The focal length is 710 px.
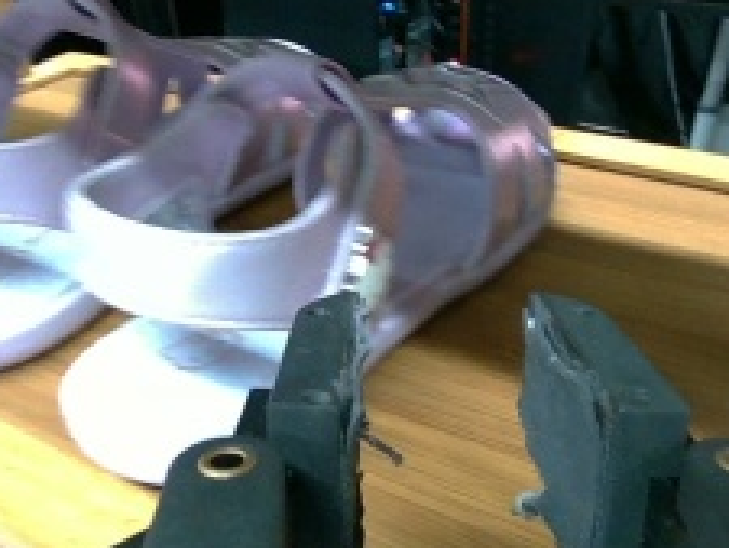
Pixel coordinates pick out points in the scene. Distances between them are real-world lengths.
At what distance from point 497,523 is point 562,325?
56 millimetres

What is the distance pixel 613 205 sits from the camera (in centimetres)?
23.5

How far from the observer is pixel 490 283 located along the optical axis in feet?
0.665

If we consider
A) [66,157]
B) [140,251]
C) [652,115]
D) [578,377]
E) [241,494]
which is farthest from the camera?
[652,115]

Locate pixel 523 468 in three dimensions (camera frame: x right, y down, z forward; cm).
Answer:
(3.3, 4.0, 14.3)

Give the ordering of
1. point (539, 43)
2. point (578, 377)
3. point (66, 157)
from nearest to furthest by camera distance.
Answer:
point (578, 377)
point (66, 157)
point (539, 43)

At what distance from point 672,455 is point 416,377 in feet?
0.323

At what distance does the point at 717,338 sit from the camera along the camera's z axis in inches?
6.98

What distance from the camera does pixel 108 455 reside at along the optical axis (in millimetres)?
143

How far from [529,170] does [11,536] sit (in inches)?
6.43

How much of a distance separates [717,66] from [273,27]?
0.897m

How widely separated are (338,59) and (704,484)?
1.501 m

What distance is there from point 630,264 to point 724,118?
56.09 inches

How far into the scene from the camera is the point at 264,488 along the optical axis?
0.205 ft

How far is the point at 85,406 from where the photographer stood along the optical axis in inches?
5.94

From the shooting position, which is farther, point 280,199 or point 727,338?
point 280,199

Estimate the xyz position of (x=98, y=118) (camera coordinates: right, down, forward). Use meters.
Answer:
(-0.065, -0.038, 0.175)

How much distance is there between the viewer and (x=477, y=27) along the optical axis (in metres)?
1.866

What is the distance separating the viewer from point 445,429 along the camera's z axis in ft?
0.506

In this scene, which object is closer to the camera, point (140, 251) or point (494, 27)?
point (140, 251)

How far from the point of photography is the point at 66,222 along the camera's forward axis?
0.171m

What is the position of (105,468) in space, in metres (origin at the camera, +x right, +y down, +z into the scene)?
(-0.054, 0.040, 0.146)

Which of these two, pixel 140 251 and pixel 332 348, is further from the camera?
pixel 140 251
